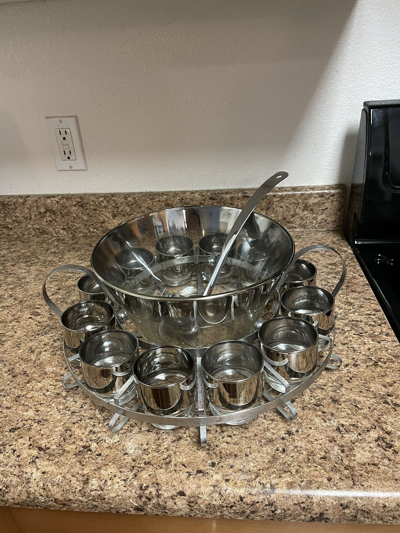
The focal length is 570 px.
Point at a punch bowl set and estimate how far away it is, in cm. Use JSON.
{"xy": [198, 319], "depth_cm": 77.0}
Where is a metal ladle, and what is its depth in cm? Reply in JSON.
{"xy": [241, 223], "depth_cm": 90.0}
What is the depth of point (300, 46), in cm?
100.9
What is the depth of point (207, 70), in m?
1.043
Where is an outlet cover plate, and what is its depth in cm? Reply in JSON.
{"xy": [70, 135], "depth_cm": 113.8}
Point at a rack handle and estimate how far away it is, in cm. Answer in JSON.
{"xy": [75, 269], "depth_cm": 91.8}
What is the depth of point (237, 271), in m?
0.938
